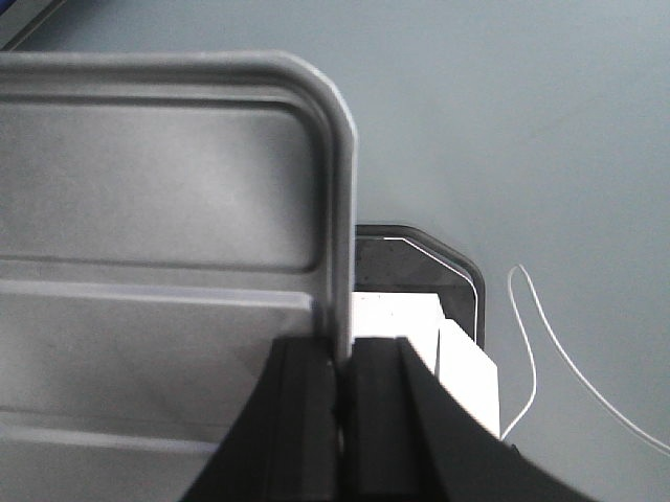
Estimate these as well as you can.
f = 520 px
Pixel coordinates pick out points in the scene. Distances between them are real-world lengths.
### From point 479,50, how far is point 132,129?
918 millimeters

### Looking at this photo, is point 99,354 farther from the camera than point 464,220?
nope

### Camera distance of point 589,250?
914 millimeters

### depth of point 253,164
108 millimeters

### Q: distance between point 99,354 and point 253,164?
62 millimeters

